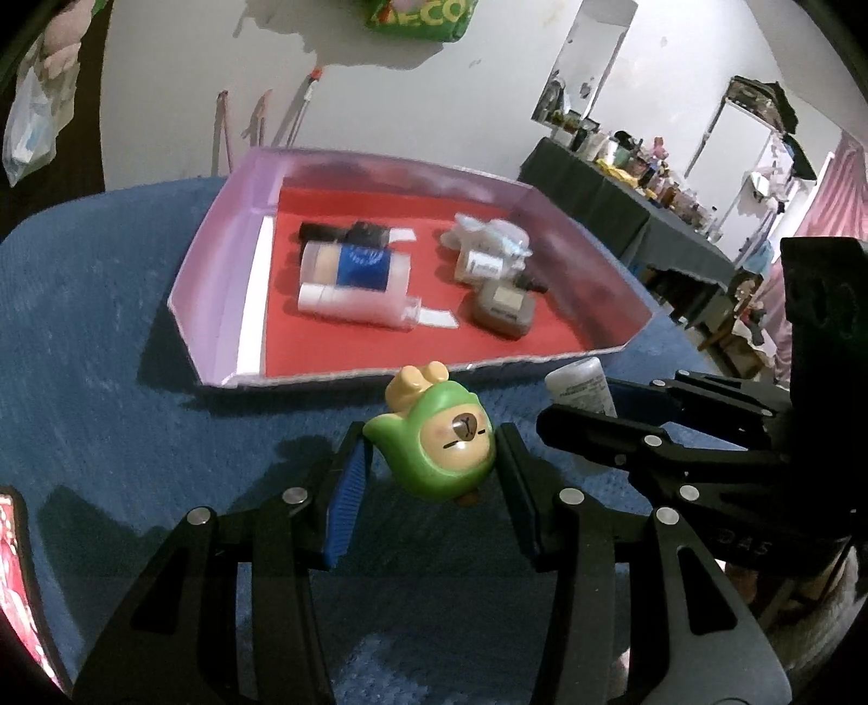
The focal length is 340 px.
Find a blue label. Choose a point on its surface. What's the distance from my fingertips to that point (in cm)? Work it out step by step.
Where the fingertips would meet: at (430, 433), depth: about 13.1 cm
Blue label: at (363, 268), depth: about 21.6 cm
Ahead = object depth - fingertip depth = 21.6 - 13.1 = 8.5 cm
Right of the fingertips: about -4.5 cm
Down from the fingertips: about -8.7 cm
Total distance = sqrt(ahead^2 + right^2 + down^2) = sqrt(8.5^2 + (-4.5)^2 + (-8.7)^2) = 13.0 cm
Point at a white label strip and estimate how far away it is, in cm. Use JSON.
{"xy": [251, 339], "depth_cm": 18.7}
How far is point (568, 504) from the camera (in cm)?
7.0
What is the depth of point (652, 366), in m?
0.301
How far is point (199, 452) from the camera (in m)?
0.134
